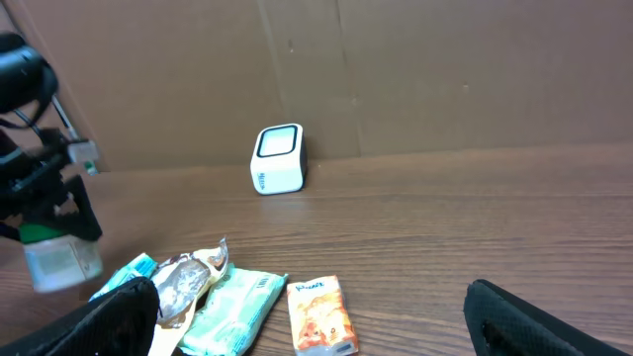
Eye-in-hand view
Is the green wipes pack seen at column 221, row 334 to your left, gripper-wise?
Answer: Yes
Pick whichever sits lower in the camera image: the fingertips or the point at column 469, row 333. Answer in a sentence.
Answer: In the camera image, the point at column 469, row 333 appears lower than the fingertips.
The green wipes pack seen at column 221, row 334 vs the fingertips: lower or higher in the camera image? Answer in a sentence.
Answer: The green wipes pack seen at column 221, row 334 is lower in the camera image.
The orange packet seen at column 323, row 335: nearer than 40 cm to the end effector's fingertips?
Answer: Yes
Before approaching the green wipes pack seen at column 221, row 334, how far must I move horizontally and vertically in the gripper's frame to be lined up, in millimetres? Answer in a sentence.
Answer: To center the green wipes pack seen at column 221, row 334 on the tool axis, the gripper moves 82 mm left and 171 mm down.
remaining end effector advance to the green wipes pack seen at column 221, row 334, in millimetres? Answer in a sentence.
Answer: The green wipes pack seen at column 221, row 334 lies ahead of the gripper tips, along the gripper axis, by 125 mm.
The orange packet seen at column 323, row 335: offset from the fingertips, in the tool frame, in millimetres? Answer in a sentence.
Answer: The hand-frame displacement from the fingertips to the orange packet seen at column 323, row 335 is 8 mm right, 155 mm down and 112 mm forward.
